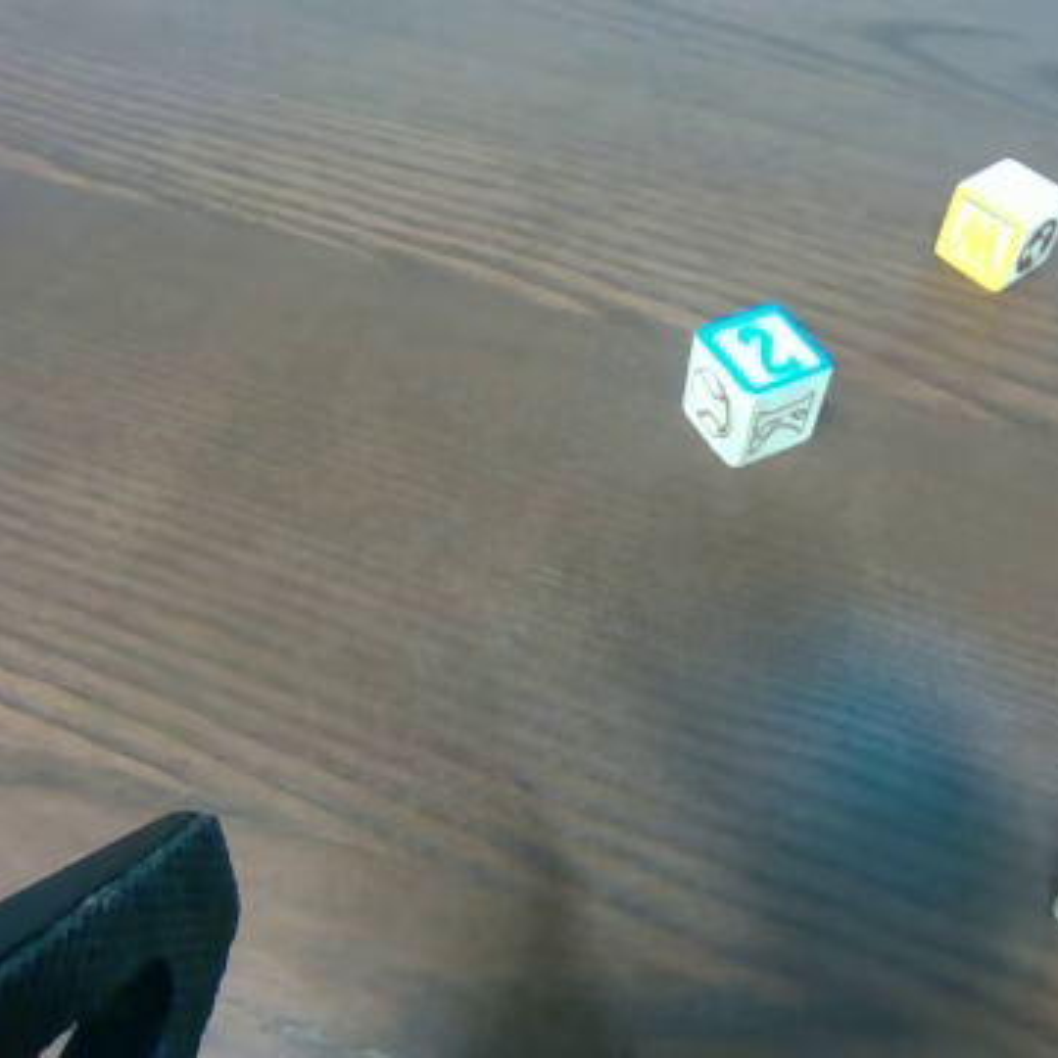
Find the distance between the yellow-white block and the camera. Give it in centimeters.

32.6 centimeters.

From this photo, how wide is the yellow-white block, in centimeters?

4.1 centimeters.

